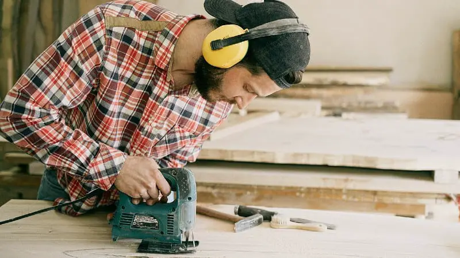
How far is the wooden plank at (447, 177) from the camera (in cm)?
268.0
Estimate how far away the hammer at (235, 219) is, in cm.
210.7
